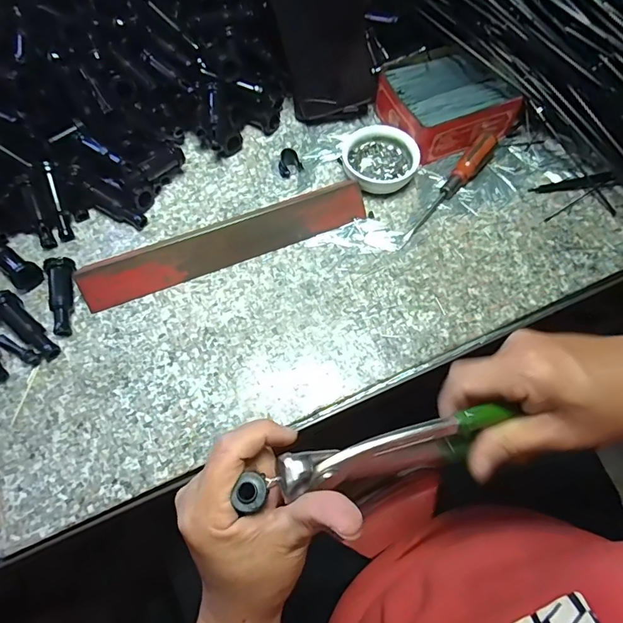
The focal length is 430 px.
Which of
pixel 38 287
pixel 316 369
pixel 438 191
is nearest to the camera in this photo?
pixel 316 369

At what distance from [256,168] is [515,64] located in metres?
0.279

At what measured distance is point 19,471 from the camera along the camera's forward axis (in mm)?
318

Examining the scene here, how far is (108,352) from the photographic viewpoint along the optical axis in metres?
0.357

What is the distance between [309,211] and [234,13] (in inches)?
9.19

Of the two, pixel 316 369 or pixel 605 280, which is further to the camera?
pixel 605 280

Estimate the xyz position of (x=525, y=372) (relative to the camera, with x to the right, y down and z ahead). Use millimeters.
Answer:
(114, 33, 231)

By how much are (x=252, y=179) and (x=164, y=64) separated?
0.461 feet

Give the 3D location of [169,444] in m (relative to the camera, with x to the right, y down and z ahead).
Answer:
(-0.106, 0.100, 0.325)

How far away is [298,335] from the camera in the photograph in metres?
0.363

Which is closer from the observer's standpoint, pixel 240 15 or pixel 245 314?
pixel 245 314

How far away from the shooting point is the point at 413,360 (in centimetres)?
35.5

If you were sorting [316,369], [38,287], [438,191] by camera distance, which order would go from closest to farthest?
[316,369] < [38,287] < [438,191]

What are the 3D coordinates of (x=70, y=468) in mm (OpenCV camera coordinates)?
(-178, 116, 319)

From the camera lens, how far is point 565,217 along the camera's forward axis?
1.376 feet

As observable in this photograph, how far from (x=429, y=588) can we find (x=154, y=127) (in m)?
0.468

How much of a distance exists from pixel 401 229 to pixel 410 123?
10.6 centimetres

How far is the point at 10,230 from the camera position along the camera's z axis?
0.397m

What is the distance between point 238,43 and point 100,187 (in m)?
0.206

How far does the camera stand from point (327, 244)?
1.329ft

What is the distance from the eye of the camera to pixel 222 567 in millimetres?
215

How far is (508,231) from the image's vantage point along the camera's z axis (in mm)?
412
